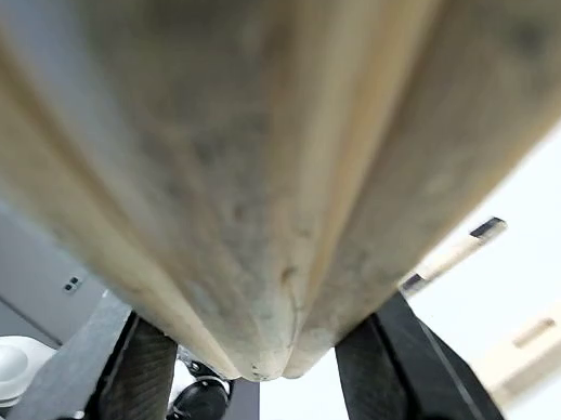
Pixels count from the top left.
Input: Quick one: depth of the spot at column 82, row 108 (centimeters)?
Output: Approximately 3.5 cm.
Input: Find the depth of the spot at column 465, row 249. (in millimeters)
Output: Approximately 403 mm.
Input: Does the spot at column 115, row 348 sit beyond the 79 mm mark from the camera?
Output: No.
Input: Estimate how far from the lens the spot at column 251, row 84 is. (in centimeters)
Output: Approximately 3.4 cm.
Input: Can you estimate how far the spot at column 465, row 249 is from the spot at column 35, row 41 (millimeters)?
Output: Approximately 447 mm.
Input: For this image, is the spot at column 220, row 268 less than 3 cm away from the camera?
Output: No.
